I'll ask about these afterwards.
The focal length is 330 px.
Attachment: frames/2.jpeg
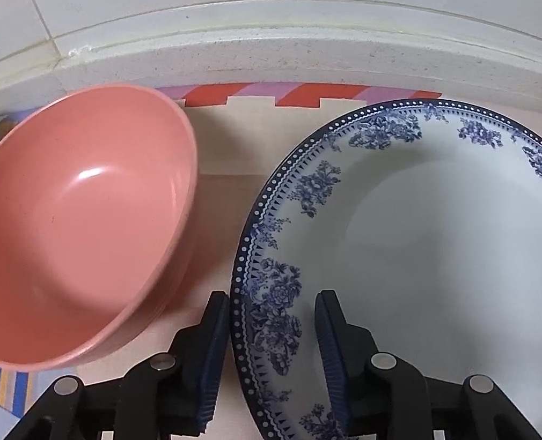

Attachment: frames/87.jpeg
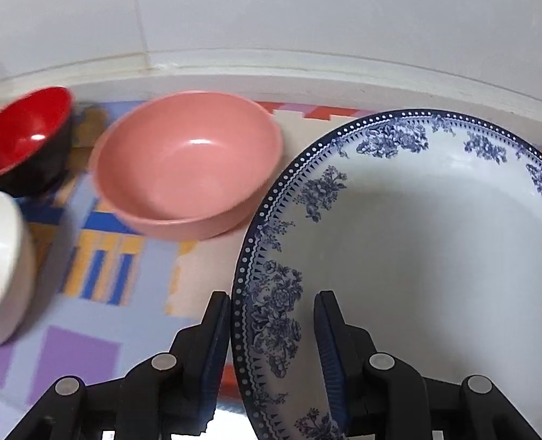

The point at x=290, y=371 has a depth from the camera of 107 millimeters.
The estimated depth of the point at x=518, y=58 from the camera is 222 millimeters.
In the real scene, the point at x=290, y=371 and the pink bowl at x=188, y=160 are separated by 171 millimeters, point to point.
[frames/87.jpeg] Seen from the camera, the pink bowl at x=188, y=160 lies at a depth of 231 millimeters.
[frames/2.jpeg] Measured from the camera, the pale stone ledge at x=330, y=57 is 166 millimeters away.
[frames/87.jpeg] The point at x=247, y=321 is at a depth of 111 millimeters.
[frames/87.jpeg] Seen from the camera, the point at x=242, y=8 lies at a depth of 226 millimeters.
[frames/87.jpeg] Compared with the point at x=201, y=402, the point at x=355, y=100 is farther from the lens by 204 millimeters.
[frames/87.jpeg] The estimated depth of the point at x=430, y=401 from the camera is 62 millimeters.
